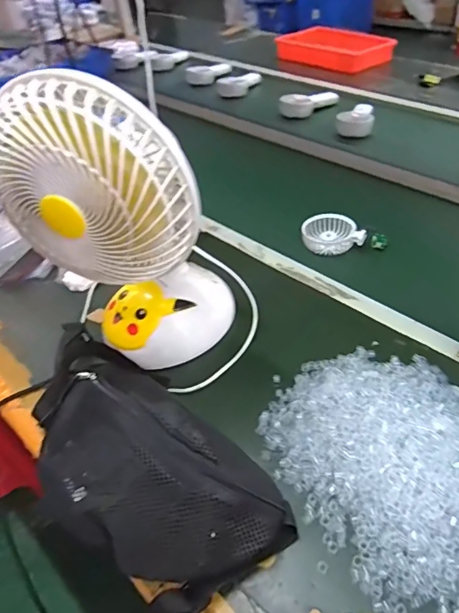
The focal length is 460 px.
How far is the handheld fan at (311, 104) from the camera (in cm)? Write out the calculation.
Edge pixels: (278, 105), (338, 101)
True size: about 16.8 cm
Apparent size = sqrt((338 - 278)^2 + (105 - 101)^2) = 60 px
Depth = focal length * true size / apparent size = 460 * 16.8 / 60 = 128.8 cm
